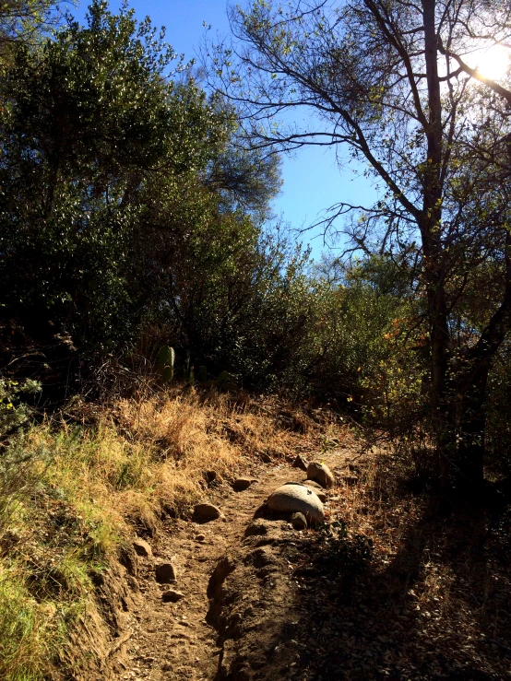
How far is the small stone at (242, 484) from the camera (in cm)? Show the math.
Edge pixels: (231, 482), (253, 482)
Physical size ~ 27.3 cm
Size in the image = 253 - 231 = 22 px
Focal length ~ 540 px
Distance = focal length * physical size / size in the image = 540 * 27.3 / 22 = 670.1 cm
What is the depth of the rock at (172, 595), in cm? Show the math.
Edge pixels: (161, 596), (184, 596)
Physical size ~ 18.5 cm
Size in the image = 184 - 161 = 23 px
Distance = focal length * physical size / size in the image = 540 * 18.5 / 23 = 434.3 cm
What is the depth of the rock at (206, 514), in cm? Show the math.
Edge pixels: (192, 514), (221, 514)
Physical size ~ 30.8 cm
Size in the image = 221 - 192 = 29 px
Distance = focal length * physical size / size in the image = 540 * 30.8 / 29 = 573.5 cm
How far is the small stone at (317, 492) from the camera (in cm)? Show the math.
Edge pixels: (304, 480), (326, 500)
Physical size ~ 35.8 cm
Size in the image = sqrt((326 - 304)**2 + (500 - 480)**2) = 30 px
Distance = focal length * physical size / size in the image = 540 * 35.8 / 30 = 644.4 cm
